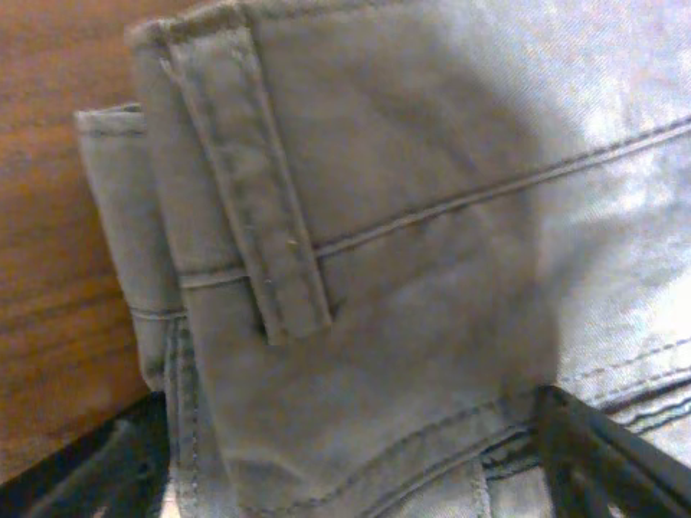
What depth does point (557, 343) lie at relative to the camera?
85 mm

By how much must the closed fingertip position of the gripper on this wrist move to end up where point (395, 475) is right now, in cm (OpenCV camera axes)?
(0.8, 0.4, -1.3)

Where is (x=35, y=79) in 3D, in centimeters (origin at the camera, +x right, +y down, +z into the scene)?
(-5.9, -3.4, 8.8)

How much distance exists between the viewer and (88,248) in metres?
0.093

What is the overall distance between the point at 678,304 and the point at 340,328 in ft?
0.221

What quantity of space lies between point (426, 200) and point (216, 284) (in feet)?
0.117

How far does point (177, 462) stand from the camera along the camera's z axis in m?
0.081

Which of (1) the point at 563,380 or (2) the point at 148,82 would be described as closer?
(2) the point at 148,82

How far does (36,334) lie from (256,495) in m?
0.053

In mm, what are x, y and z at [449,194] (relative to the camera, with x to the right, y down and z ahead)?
(17, -10, 76)

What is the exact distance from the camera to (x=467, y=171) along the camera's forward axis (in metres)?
0.076

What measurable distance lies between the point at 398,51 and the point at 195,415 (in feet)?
0.219

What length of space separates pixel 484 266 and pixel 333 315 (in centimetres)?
2.7

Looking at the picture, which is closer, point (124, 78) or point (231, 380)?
point (231, 380)

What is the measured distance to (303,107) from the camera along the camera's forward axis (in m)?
0.070

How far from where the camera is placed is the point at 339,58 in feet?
0.229

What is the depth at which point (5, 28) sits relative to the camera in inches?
3.38

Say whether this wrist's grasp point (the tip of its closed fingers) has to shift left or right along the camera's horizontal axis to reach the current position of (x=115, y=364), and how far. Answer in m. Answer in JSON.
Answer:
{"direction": "left", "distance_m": 0.048}

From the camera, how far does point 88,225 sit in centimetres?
9.3

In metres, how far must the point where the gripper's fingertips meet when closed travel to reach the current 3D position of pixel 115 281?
0.056

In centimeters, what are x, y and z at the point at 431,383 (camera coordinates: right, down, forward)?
(1.5, 2.2, 8.1)

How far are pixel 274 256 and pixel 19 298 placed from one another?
0.178 ft

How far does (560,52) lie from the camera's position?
0.076 meters
